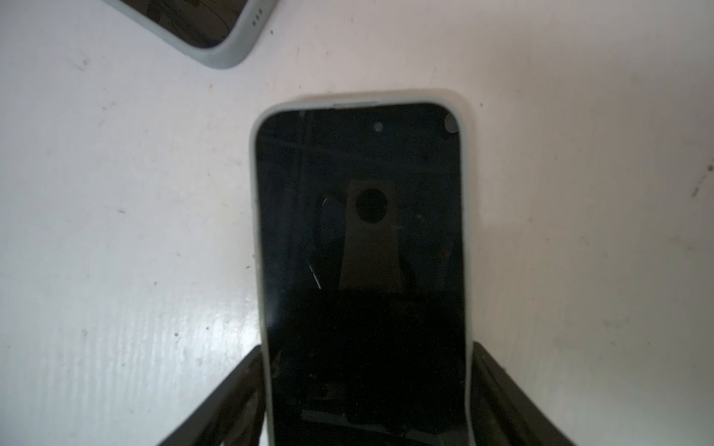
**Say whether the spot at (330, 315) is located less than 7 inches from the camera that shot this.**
Yes

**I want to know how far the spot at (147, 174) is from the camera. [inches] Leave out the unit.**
3.8

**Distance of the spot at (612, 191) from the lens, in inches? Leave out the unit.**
3.8

